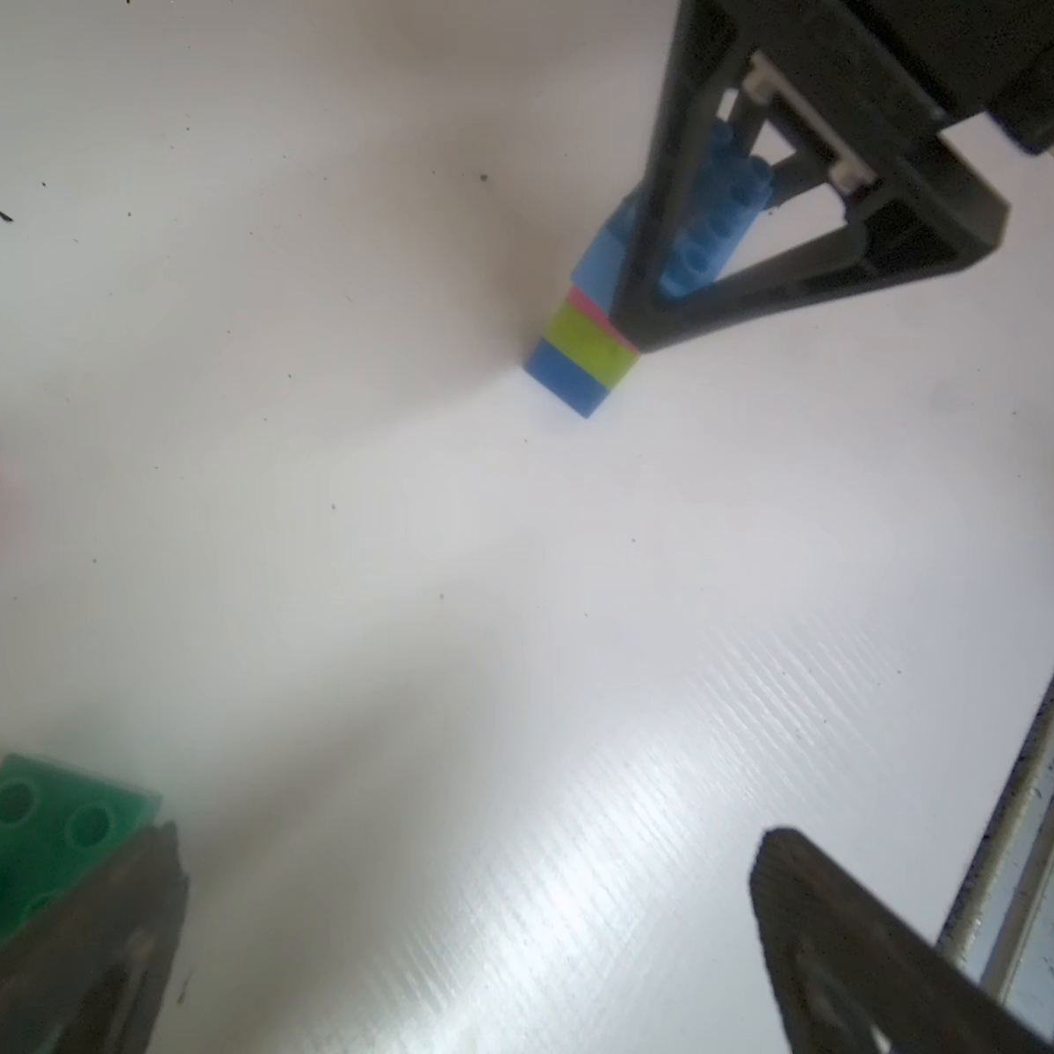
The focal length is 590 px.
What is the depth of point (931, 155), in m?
0.10
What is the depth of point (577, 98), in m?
0.29
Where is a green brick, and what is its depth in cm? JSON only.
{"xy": [580, 338], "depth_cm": 20.3}
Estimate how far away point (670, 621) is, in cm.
20.9
